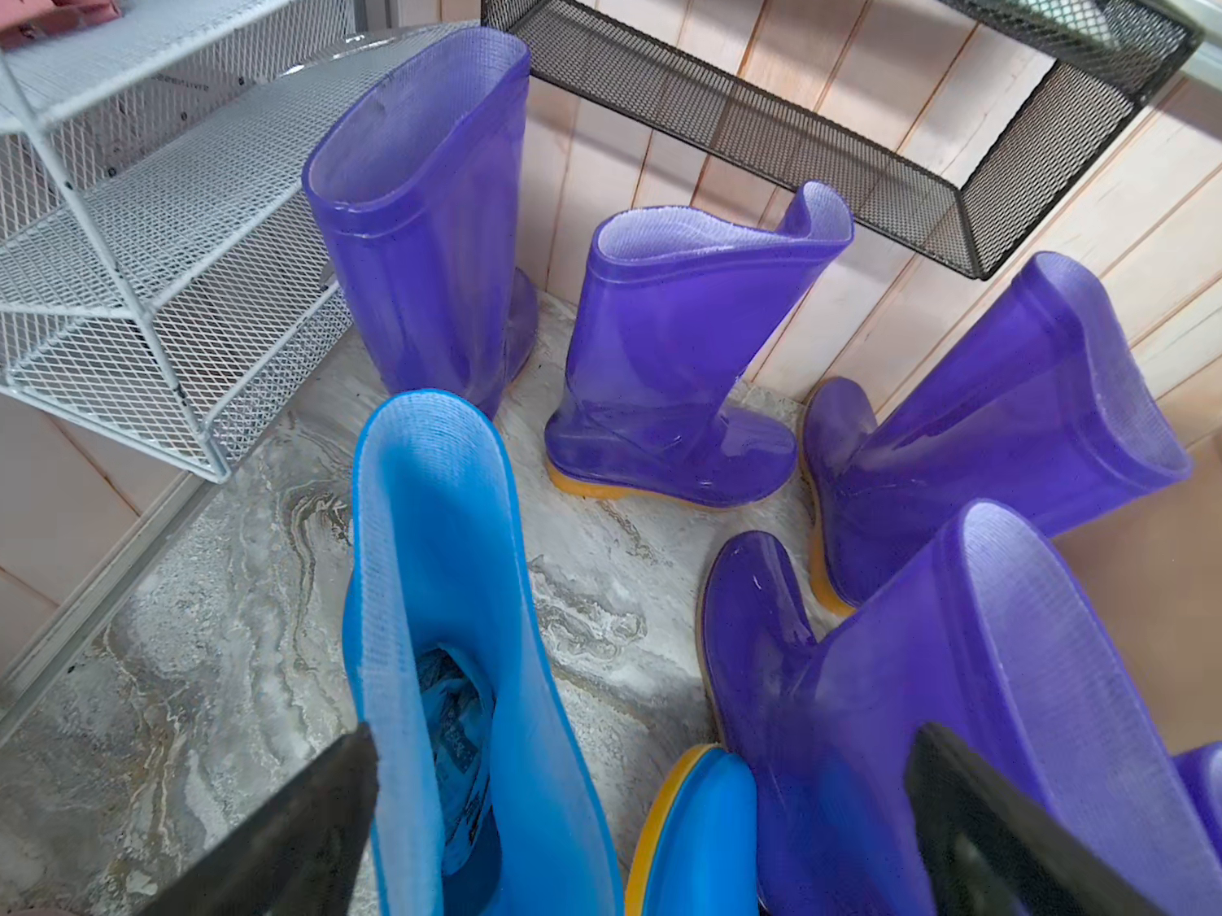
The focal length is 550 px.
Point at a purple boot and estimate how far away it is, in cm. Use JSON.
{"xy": [1032, 425], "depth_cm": 29.9}
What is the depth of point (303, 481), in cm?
41.2
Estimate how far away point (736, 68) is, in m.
0.42
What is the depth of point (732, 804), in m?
0.32
